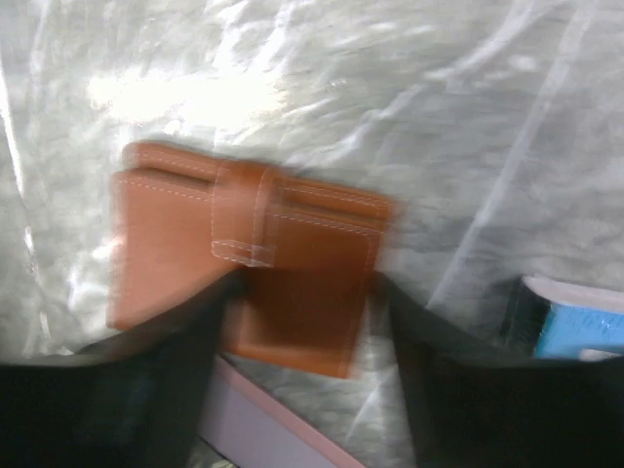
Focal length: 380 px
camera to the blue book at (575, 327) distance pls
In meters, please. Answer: That's 0.130 m.
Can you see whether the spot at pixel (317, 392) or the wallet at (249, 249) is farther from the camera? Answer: The spot at pixel (317, 392).
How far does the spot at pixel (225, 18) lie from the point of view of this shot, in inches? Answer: The spot at pixel (225, 18) sits about 5.4 in away.
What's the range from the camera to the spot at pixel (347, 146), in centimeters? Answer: I'd estimate 14.6 cm.
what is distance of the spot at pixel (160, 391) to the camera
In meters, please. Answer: The depth is 0.074 m.
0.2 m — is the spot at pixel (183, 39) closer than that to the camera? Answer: Yep.
